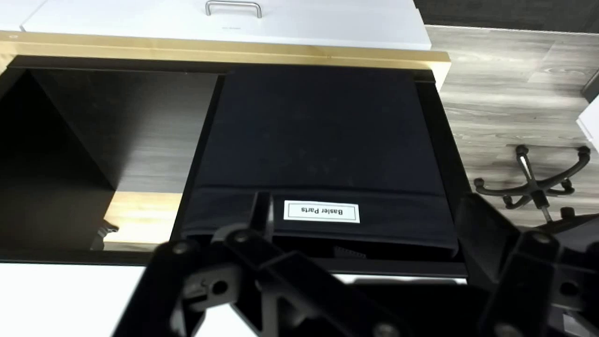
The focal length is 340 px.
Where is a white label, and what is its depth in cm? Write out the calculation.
Location: (322, 211)
Edge pixels: (284, 209), (358, 213)
Apparent span = sqrt((358 - 284)^2 + (213 - 209)^2) = 74 px
Physical span: about 8.9 cm
Distance from the camera = focal length * physical span / apparent span = 340 * 8.9 / 74 = 40.9 cm
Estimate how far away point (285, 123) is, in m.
0.511
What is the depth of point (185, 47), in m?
0.636
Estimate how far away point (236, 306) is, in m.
0.114
